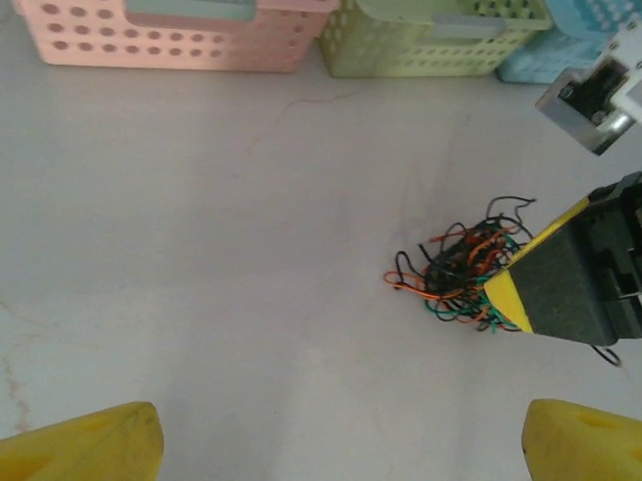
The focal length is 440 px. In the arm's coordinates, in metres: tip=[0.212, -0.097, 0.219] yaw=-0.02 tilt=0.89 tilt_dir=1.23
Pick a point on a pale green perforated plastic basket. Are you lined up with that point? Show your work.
Pale green perforated plastic basket: at (382, 35)
Going straight down, the gripper lands at: (223, 430)
Gap right in the picture: about 0.089 m
Gap up in the picture: about 0.294 m
Picture right, in the arm's axes = (cos(yaw), sin(yaw)) = (cos(-0.02), sin(-0.02)) = (1.000, -0.020)
Picture up, in the arm's axes = (-sin(yaw), cos(yaw)) = (0.020, 1.000)
Move = gap right * picture right + gap up * picture up = 0.089 * (1.000, -0.020) + 0.294 * (0.020, 1.000) = (0.095, 0.292) m
New position = tip + move = (0.212, -0.097) + (0.095, 0.292) = (0.307, 0.195) m
Distance to move = sqrt(0.095^2 + 0.292^2) = 0.307 m
Lined up (within 0.02 m)? 0.307 >= 0.02, so no
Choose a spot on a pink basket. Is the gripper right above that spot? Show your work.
Pink basket: at (78, 29)
Going straight down, the gripper lands at: (223, 430)
Gap right in the picture: about -0.120 m
Gap up in the picture: about 0.239 m
Picture right, in the arm's axes = (cos(yaw), sin(yaw)) = (cos(-0.02), sin(-0.02)) = (1.000, -0.020)
Picture up, in the arm's axes = (-sin(yaw), cos(yaw)) = (0.020, 1.000)
Move = gap right * picture right + gap up * picture up = -0.120 * (1.000, -0.020) + 0.239 * (0.020, 1.000) = (-0.115, 0.241) m
New position = tip + move = (0.212, -0.097) + (-0.115, 0.241) = (0.097, 0.144) m
Distance to move = sqrt((-0.115)^2 + 0.241^2) = 0.267 m
Lined up (within 0.02 m)? 0.267 >= 0.02, so no
